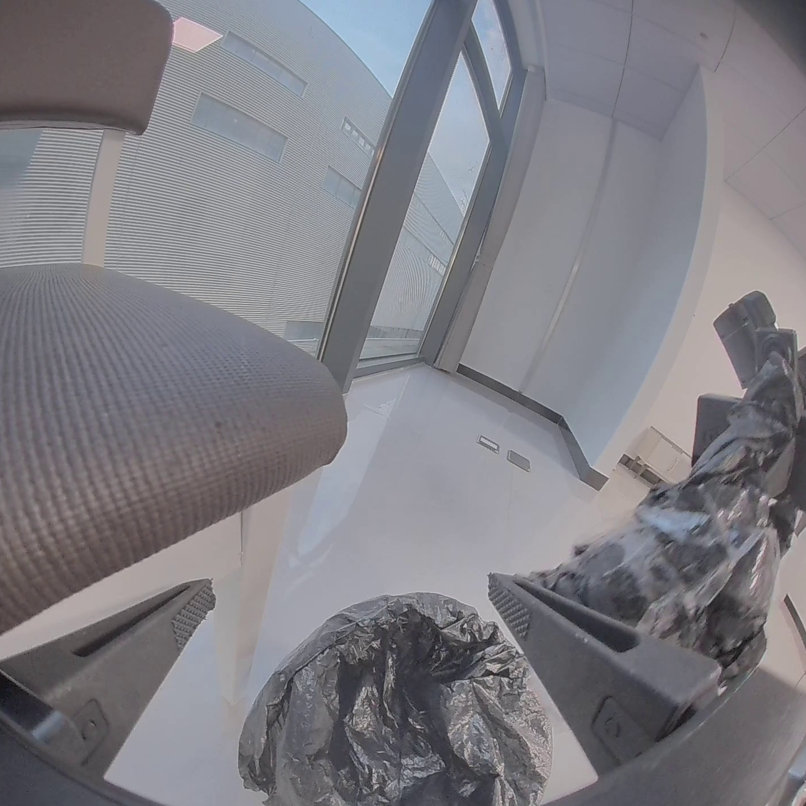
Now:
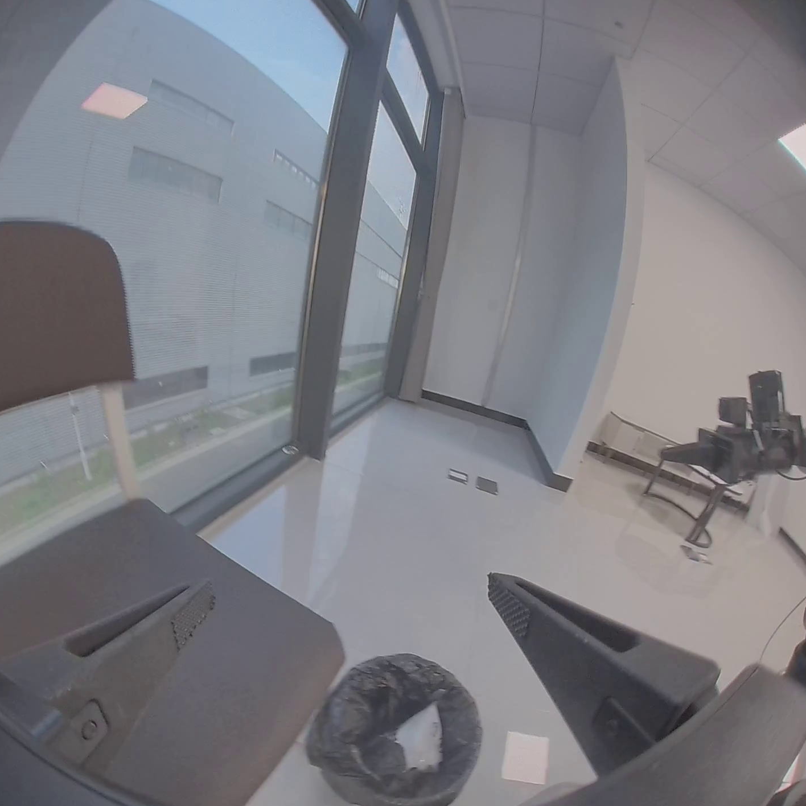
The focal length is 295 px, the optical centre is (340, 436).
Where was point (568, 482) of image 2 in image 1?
[602, 481]
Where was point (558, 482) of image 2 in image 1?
[592, 478]
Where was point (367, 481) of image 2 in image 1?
[386, 427]
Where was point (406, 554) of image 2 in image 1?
[418, 507]
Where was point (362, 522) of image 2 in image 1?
[373, 463]
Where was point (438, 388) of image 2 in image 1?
[476, 365]
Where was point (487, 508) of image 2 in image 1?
[515, 485]
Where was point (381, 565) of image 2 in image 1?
[386, 511]
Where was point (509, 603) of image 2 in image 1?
on the gripper
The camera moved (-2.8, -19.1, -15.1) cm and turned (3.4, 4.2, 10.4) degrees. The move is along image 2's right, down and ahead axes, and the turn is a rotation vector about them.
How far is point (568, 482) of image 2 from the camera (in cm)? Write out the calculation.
In image 1: (602, 481)
Lens distortion: too large to triangulate
Depth by eye ≈ 145.0 cm
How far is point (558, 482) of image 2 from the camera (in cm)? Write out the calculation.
In image 1: (592, 478)
Lens distortion: too large to triangulate
Depth by eye ≈ 147.8 cm
